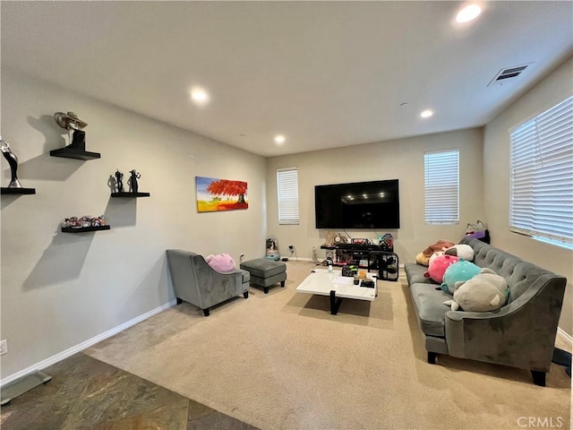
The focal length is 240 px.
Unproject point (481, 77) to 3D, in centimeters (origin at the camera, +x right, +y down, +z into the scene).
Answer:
(202, -143, 247)

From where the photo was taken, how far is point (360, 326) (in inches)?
109

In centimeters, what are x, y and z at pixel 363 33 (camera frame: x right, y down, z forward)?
(57, -135, 177)

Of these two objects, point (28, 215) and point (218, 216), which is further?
point (218, 216)

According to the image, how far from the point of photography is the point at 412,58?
210cm

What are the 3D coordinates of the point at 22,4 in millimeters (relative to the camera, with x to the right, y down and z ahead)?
(-1601, -1275, 1446)

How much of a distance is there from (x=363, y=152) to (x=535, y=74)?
112 inches

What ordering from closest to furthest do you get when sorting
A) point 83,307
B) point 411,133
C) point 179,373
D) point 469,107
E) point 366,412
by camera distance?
1. point 366,412
2. point 179,373
3. point 83,307
4. point 469,107
5. point 411,133

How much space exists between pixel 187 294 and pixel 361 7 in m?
3.52

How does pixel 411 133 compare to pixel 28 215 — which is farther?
pixel 411 133

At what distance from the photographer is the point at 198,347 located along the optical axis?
2.44m

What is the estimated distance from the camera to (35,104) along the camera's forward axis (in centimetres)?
220

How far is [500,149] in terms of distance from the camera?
357cm

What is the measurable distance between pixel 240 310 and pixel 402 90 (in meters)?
3.38

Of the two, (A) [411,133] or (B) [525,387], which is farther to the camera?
(A) [411,133]

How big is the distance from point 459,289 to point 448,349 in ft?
1.71

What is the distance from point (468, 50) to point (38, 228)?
4120 millimetres

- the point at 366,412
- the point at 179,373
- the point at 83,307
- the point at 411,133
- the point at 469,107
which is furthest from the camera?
the point at 411,133

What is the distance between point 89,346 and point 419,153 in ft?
19.0

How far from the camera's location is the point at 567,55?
2.15 meters

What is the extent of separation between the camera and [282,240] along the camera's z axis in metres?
6.11

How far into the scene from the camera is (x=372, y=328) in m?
2.72

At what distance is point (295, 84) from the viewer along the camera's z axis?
2488 mm
